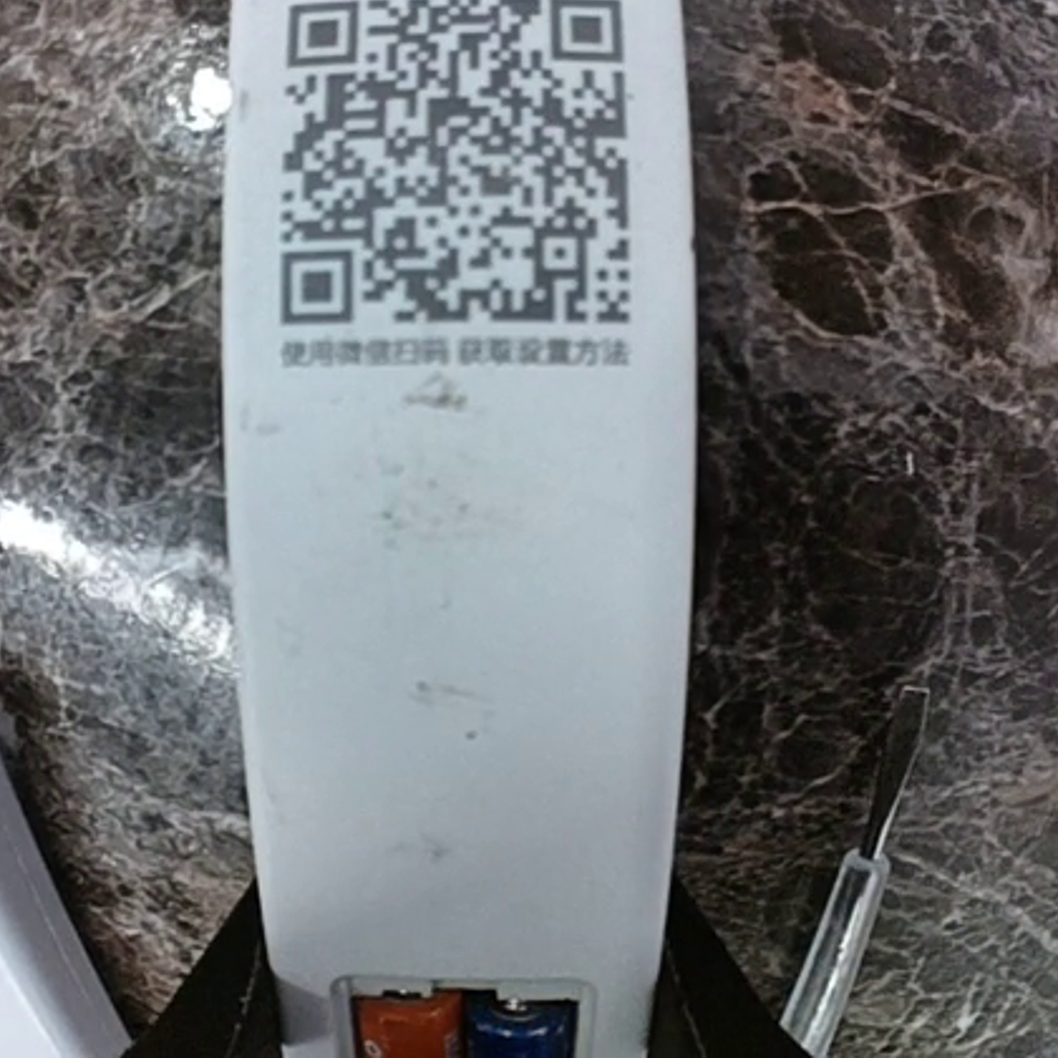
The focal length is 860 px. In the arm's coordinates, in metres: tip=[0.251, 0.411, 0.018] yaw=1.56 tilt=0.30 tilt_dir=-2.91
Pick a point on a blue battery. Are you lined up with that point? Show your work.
Blue battery: pixel (517, 1026)
Where the gripper would land: (460, 892)
Error right in the image ≈ 0.007 m
Error up in the image ≈ 0.003 m
Image right, in the arm's axes = (cos(yaw), sin(yaw)) = (cos(1.56), sin(1.56)) = (0.011, 1.000)
Image up, in the arm's axes = (-sin(yaw), cos(yaw)) = (-1.000, 0.011)
Move = error right * image right + error up * image up = 0.007 * (0.011, 1.000) + 0.003 * (-1.000, 0.011) = (-0.003, 0.007) m
New position = tip + move = (0.251, 0.411) + (-0.003, 0.007) = (0.248, 0.418) m
Length of the move = sqrt((-0.003)^2 + 0.007^2) = 0.008 m
Lined up (within 0.02 m)? 0.008 < 0.02, so yes
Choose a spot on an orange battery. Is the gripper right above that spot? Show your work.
Orange battery: pixel (394, 1026)
Where the gripper would land: (460, 892)
Error right in the image ≈ -0.004 m
Error up in the image ≈ 0.003 m
Image right, in the arm's axes = (cos(yaw), sin(yaw)) = (cos(1.56), sin(1.56)) = (0.011, 1.000)
Image up, in the arm's axes = (-sin(yaw), cos(yaw)) = (-1.000, 0.011)
Move = error right * image right + error up * image up = -0.004 * (0.011, 1.000) + 0.003 * (-1.000, 0.011) = (-0.003, -0.004) m
New position = tip + move = (0.251, 0.411) + (-0.003, -0.004) = (0.248, 0.407) m
Length of the move = sqrt((-0.003)^2 + (-0.004)^2) = 0.005 m
Lined up (within 0.02 m)? 0.005 < 0.02, so yes
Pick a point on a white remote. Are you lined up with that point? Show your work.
White remote: pixel (462, 220)
Where the gripper would land: (460, 892)
Error right in the image ≈ 0.002 m
Error up in the image ≈ 0.073 m
Image right, in the arm's axes = (cos(yaw), sin(yaw)) = (cos(1.56), sin(1.56)) = (0.011, 1.000)
Image up, in the arm's axes = (-sin(yaw), cos(yaw)) = (-1.000, 0.011)
Move = error right * image right + error up * image up = 0.002 * (0.011, 1.000) + 0.073 * (-1.000, 0.011) = (-0.073, 0.003) m
New position = tip + move = (0.251, 0.411) + (-0.073, 0.003) = (0.178, 0.414) m
Length of the move = sqrt((-0.073)^2 + 0.003^2) = 0.073 m
Lined up (within 0.02 m)? 0.073 >= 0.02, so no
